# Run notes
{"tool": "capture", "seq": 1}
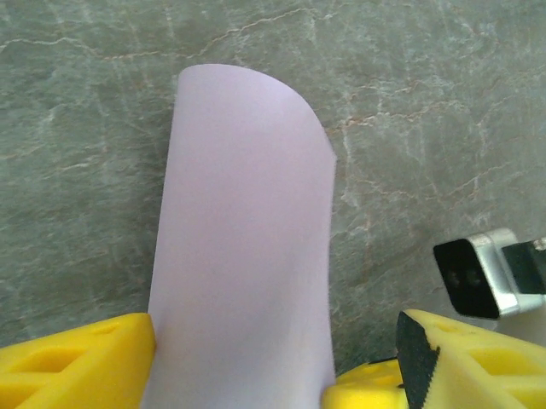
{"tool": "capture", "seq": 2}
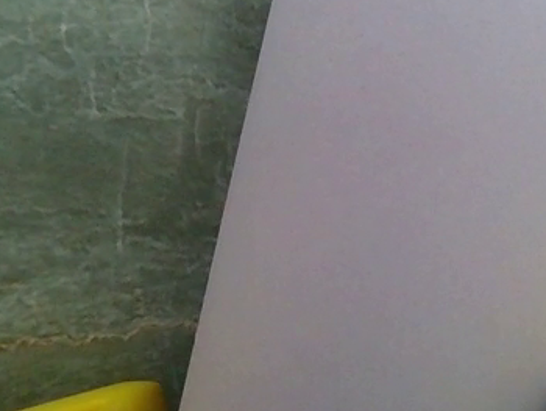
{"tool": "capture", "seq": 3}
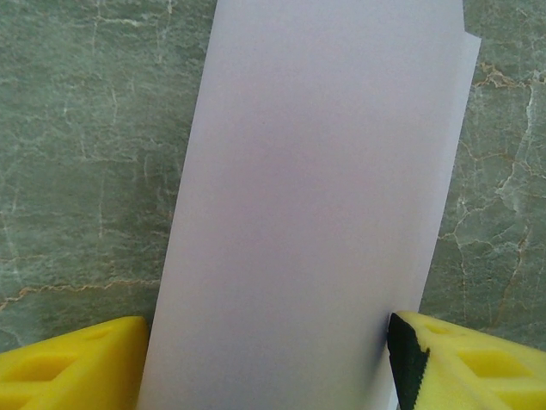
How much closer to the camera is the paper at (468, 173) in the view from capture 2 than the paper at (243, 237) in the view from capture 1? 22 mm
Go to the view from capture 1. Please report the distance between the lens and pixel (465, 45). 255 mm
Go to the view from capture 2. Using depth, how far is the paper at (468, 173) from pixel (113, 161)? 52 mm
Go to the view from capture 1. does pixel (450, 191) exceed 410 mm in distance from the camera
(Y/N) N
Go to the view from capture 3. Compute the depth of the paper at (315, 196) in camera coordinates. 92 mm
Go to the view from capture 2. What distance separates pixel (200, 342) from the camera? 91 mm
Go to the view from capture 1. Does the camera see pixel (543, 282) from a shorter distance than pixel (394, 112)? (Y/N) Y
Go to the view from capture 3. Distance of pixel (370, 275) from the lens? 99 mm
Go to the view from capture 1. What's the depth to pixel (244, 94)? 113 mm
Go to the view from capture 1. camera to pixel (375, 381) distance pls 152 mm
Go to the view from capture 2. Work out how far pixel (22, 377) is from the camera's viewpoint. 93 mm
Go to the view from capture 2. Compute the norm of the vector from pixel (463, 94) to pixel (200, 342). 53 mm
